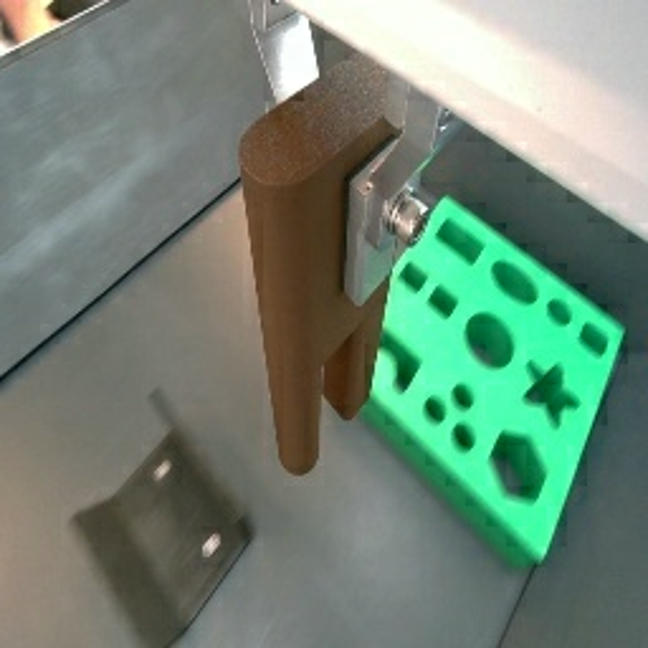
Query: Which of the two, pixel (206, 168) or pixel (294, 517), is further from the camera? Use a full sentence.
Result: Of pixel (206, 168) and pixel (294, 517), the more distant from the viewpoint is pixel (206, 168).
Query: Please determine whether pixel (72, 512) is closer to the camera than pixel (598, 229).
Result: Yes
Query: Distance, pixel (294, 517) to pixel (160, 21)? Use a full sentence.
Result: The distance separating pixel (294, 517) and pixel (160, 21) is roughly 48.5 centimetres.
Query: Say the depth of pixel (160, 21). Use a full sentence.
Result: The depth of pixel (160, 21) is 50.4 centimetres.
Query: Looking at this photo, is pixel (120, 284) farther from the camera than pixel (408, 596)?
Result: Yes
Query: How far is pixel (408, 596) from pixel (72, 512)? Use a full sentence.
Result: The real-world distance between pixel (408, 596) and pixel (72, 512) is approximately 32.6 centimetres.
